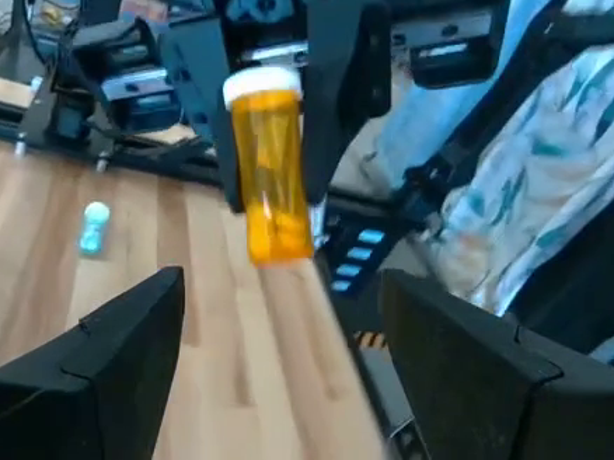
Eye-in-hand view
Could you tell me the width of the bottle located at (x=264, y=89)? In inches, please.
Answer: It measures about 0.8 inches.
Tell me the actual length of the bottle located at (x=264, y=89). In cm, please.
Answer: Roughly 6.2 centimetres.
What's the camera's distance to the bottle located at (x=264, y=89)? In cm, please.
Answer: Depth: 13.9 centimetres.
